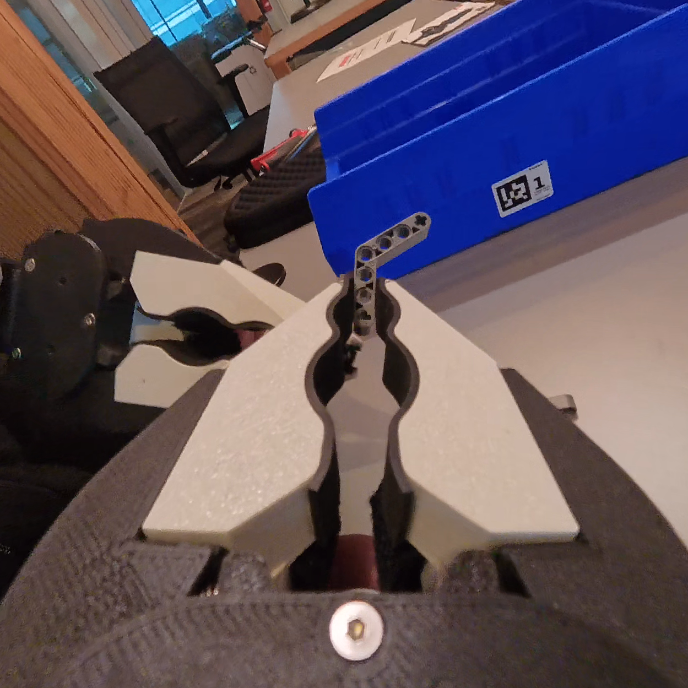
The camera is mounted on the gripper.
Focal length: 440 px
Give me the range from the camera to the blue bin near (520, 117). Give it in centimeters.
Roughly 27.2cm from the viewpoint.
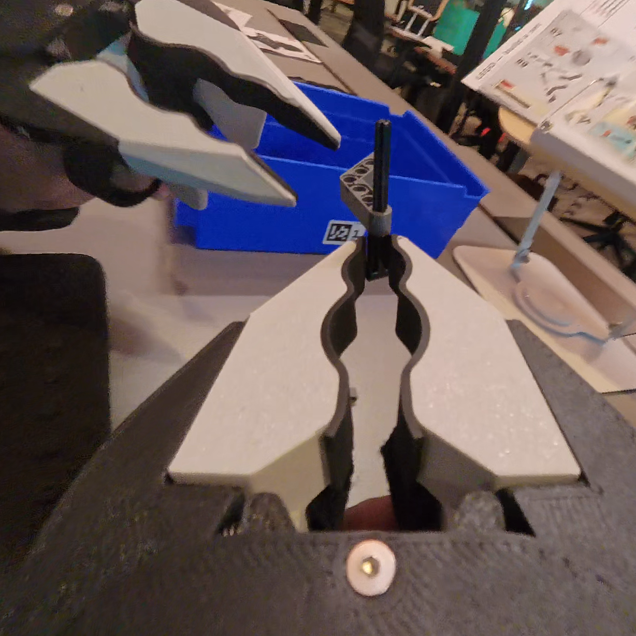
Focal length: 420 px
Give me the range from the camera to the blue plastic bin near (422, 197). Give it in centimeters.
Roughly 38.8cm from the viewpoint.
